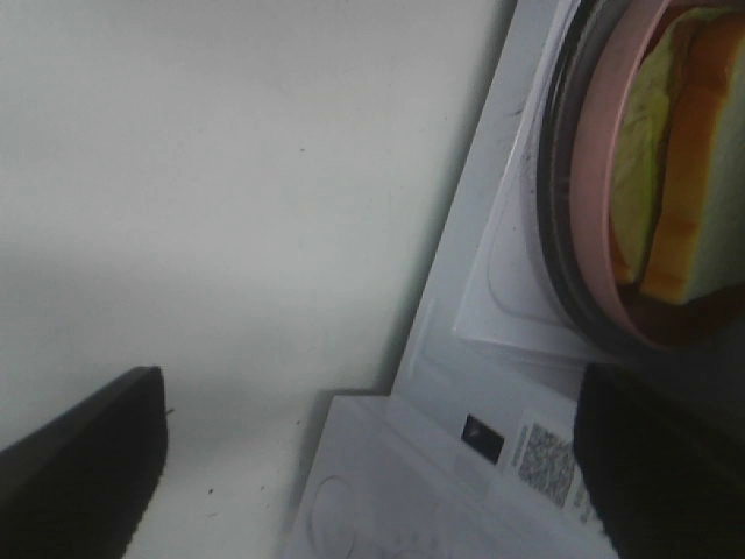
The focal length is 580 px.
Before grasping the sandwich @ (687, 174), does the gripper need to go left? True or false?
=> False.
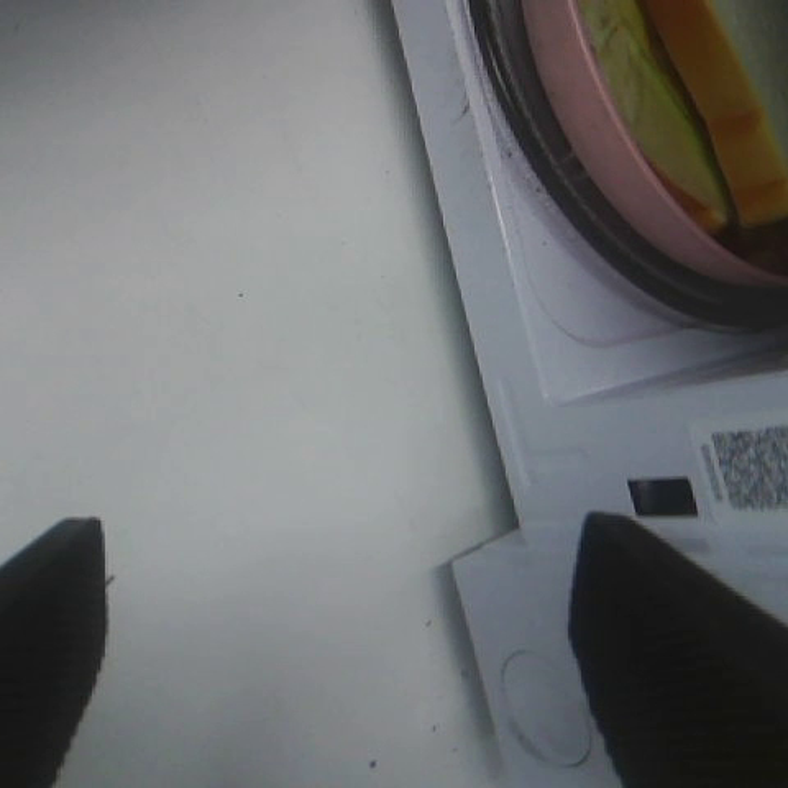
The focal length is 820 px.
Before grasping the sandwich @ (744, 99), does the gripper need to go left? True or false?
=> False.
